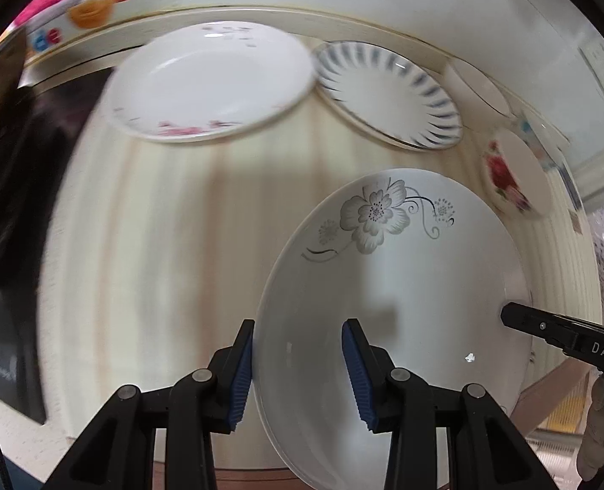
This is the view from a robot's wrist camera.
What's the length of the vector from point [386, 208] to point [285, 343] (cm)? A rough figure will do.
Answer:
9 centimeters.
For this image, is point [413, 62] less than 50 centimeters away from the camera?
Answer:
Yes.
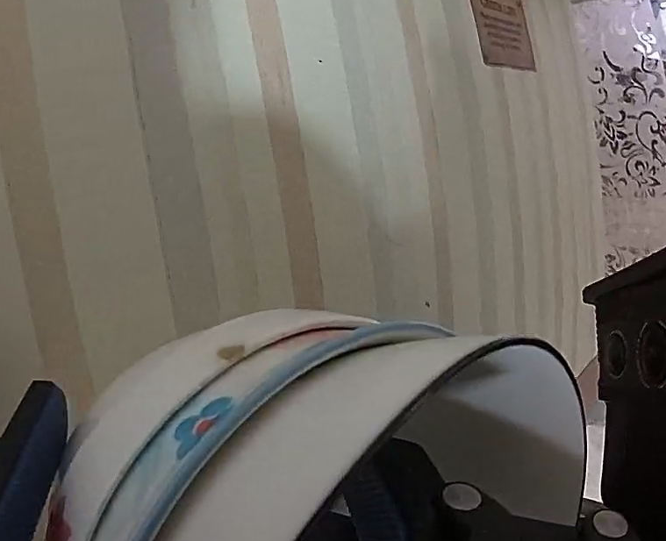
What's the length of the vector from point [46, 454] to point [429, 239] (cm)? A rough figure will do.
Answer:
18 centimeters.
For this image, is point [555, 508] less than 7.9 centimeters away from the camera?
Answer:
No.
